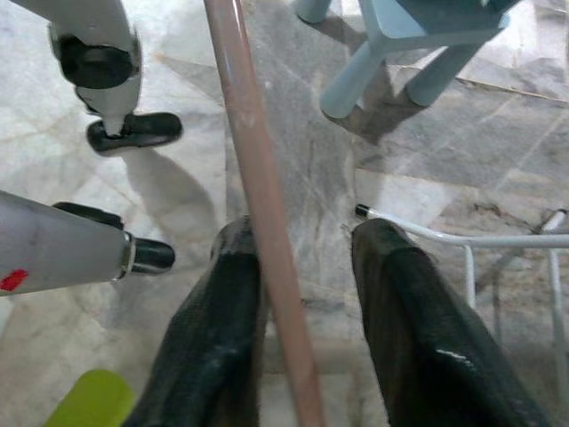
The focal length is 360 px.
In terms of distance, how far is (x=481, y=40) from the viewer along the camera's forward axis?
700mm

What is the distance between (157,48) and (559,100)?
1.090m

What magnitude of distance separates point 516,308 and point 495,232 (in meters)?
0.193

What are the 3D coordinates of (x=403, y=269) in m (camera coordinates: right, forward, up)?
(0.022, 0.067, -0.011)

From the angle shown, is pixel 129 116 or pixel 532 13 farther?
pixel 532 13

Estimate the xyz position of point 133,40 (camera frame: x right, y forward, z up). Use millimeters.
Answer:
(-195, 463, 220)

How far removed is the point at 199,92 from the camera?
81.0 cm

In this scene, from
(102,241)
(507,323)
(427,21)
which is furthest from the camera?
(507,323)

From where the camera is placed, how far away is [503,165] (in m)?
0.952

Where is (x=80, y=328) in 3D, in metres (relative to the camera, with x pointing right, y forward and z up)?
(-0.402, 0.707, -0.234)

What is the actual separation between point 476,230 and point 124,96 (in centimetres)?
84.6

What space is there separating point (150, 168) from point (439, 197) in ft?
2.278

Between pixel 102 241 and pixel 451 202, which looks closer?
pixel 102 241

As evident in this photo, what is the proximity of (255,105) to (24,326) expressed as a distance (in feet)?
2.712

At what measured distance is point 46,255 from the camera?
29.2 centimetres

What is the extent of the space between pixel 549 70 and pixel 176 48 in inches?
40.56

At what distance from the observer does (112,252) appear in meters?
0.412

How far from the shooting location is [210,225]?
2.544 feet

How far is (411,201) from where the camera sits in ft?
2.902

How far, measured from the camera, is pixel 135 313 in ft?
2.392

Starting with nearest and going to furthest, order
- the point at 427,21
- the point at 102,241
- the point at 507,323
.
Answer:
1. the point at 102,241
2. the point at 427,21
3. the point at 507,323

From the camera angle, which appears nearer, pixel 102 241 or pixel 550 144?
pixel 102 241

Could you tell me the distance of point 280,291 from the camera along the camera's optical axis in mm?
67
